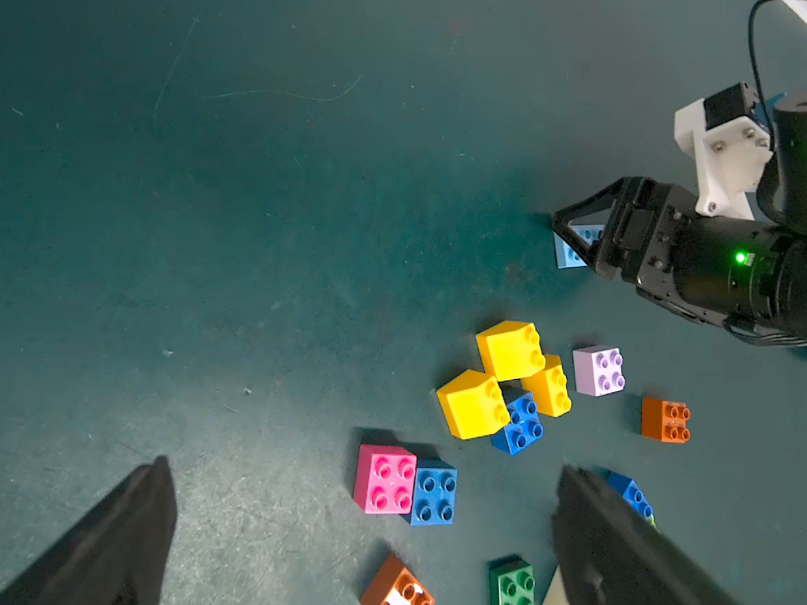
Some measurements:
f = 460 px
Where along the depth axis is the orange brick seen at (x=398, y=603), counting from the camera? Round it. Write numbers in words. Twenty-seven centimetres.
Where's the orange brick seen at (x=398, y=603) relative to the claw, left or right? Right.
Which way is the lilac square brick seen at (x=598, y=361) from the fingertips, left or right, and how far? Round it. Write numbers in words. Right: eighteen centimetres.
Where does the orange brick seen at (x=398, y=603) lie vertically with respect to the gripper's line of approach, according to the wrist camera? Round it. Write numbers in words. Down: twenty-two centimetres.
